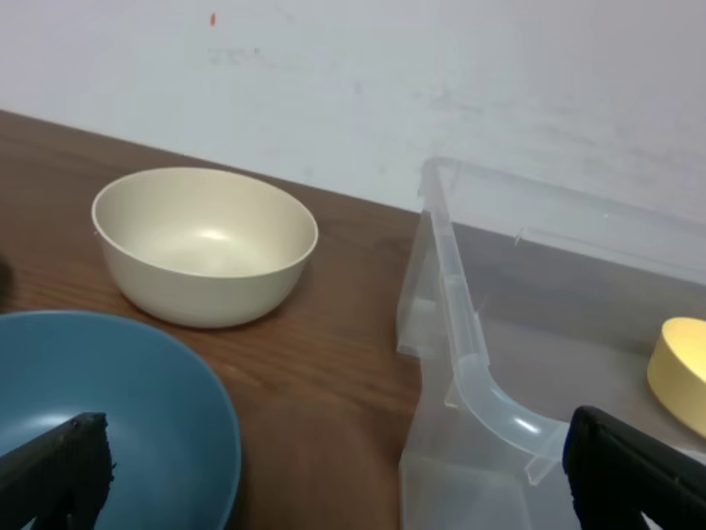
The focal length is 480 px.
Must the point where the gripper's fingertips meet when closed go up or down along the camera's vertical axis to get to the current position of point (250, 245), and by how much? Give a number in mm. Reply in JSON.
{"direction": "up", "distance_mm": 52}

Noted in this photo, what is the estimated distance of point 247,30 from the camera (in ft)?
1.708

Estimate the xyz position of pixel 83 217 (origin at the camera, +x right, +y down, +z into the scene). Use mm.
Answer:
(-251, -45, 430)

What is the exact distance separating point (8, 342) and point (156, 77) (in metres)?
0.411

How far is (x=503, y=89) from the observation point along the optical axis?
536mm

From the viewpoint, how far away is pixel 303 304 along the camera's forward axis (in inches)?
15.82

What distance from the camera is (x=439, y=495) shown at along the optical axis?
0.243 m

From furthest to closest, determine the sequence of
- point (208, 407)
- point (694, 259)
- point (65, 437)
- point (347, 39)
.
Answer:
point (347, 39) > point (694, 259) > point (208, 407) > point (65, 437)

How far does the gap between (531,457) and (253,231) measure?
314 millimetres

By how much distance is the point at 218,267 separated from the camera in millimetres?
412

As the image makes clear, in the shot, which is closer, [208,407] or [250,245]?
[208,407]

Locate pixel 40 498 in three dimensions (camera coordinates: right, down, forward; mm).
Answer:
(-49, 36, 71)

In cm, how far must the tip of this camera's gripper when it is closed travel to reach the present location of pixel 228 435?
14.7

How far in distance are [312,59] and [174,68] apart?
164mm

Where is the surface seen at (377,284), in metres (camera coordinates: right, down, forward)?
(0.022, 0.019, 0.456)

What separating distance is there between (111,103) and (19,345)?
1.391 feet

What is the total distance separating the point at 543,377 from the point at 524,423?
0.835 feet

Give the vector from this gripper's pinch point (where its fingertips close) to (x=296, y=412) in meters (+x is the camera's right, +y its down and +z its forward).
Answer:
(-0.031, 0.061, 0.210)

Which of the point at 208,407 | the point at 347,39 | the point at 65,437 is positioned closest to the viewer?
the point at 65,437

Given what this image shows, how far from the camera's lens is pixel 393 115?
558 mm

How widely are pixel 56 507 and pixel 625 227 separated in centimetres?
42.8

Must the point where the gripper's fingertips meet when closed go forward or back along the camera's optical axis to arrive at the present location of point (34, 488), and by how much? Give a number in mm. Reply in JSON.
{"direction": "back", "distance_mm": 26}

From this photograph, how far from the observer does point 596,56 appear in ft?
1.688

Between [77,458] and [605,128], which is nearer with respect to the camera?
[77,458]

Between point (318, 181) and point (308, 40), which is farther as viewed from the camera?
point (318, 181)

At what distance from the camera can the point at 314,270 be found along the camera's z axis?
1.474 feet

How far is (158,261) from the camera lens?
0.394 meters
